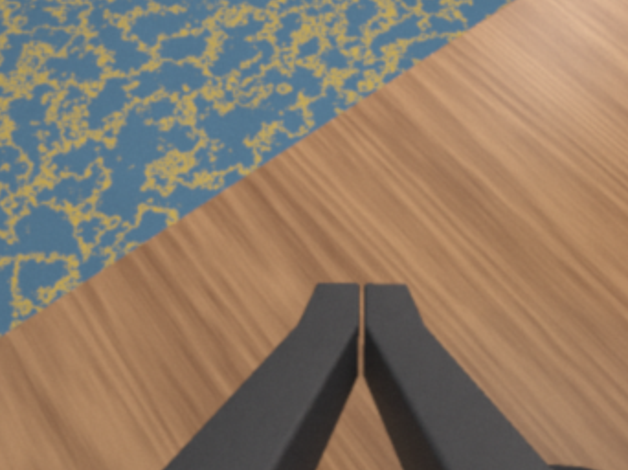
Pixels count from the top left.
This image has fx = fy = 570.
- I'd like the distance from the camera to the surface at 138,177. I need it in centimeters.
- 138.2cm
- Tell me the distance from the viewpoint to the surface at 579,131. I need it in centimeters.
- 32.8cm
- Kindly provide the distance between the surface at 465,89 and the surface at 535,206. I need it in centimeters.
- 8.7cm
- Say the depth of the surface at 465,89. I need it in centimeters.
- 34.4cm
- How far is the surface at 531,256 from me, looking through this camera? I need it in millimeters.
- 298mm
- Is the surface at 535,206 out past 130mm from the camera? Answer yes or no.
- yes
